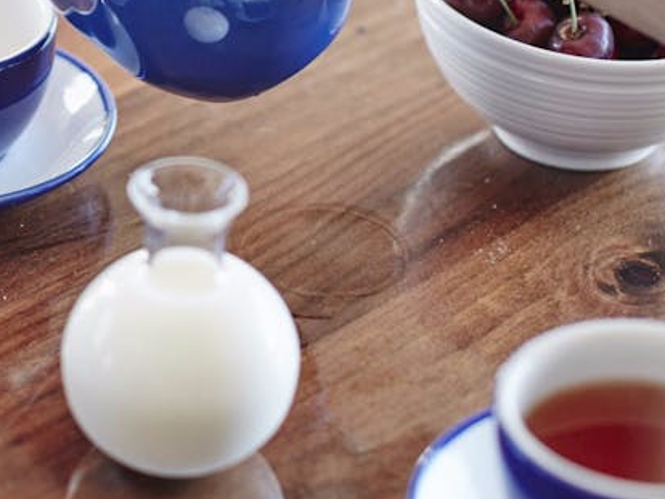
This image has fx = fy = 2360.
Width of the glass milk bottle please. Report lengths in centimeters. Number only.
8.3
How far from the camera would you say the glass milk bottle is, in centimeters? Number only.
83.8
